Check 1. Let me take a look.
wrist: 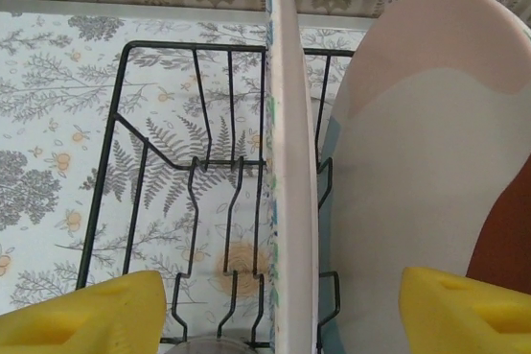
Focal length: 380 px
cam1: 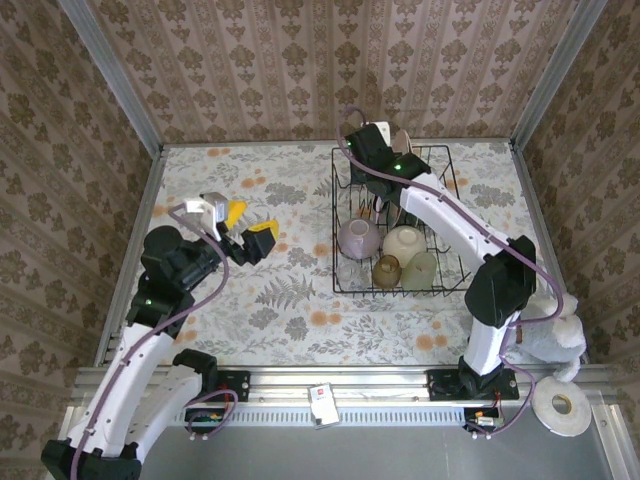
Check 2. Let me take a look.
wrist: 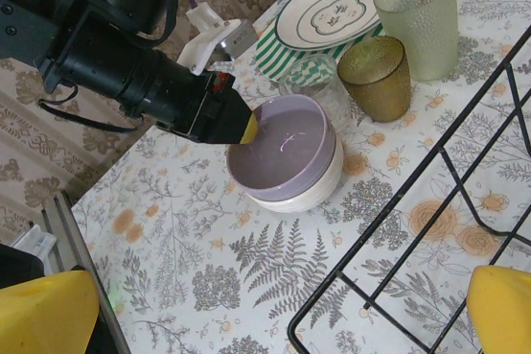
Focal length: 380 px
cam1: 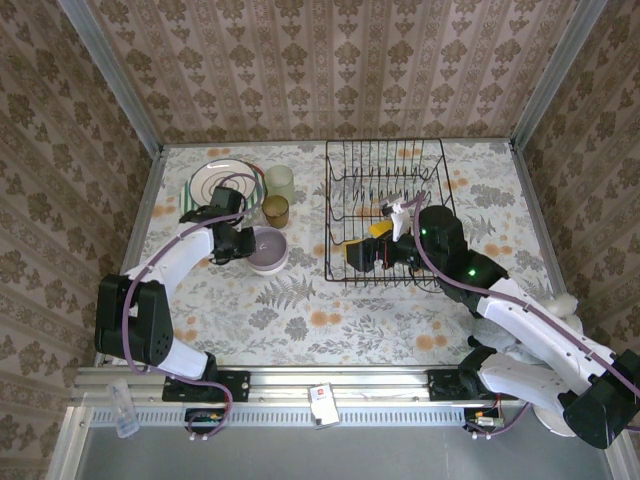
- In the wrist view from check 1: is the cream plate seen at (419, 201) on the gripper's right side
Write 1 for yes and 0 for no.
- 1
